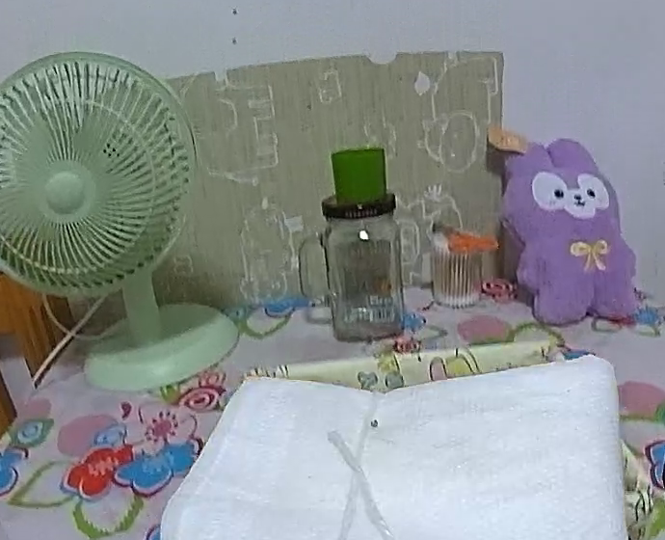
Prompt: How far apart are the green lid seen at (359, 174) and the white soft pouch seen at (423, 522) in real space, point to point? Use centimetres. Digits only.
Response: 48.2

Prompt: How far apart are the small cup seen at (457, 264) and the green desk fan seen at (86, 202) in real space, point to point? Use centimetres. Digits only.
Response: 38.1

Prompt: How far apart are point (66, 347) and point (83, 154) in real space, point to point? Use centimetres. Digits only.
Response: 33.6

